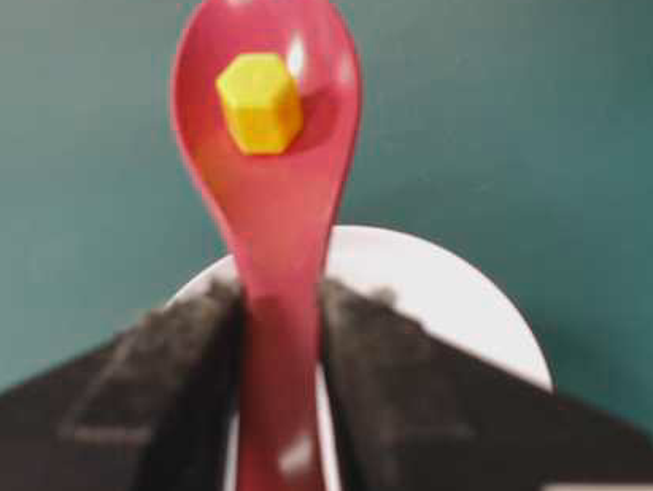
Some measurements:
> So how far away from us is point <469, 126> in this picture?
Approx. 475 mm.
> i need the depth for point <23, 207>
Approx. 493 mm.
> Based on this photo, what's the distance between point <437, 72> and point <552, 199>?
Approx. 89 mm.
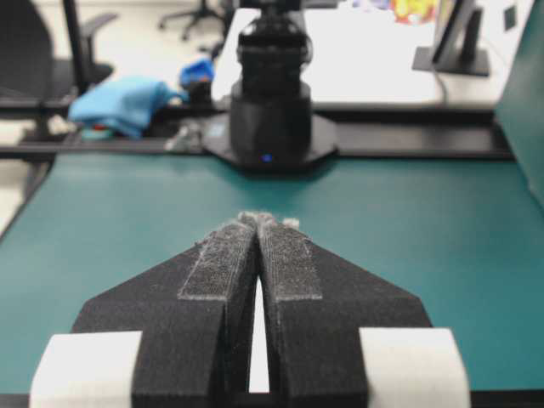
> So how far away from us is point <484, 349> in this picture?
Approx. 519 mm.
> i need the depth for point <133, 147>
Approx. 835 mm.
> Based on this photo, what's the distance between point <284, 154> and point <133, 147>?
Approx. 235 mm.
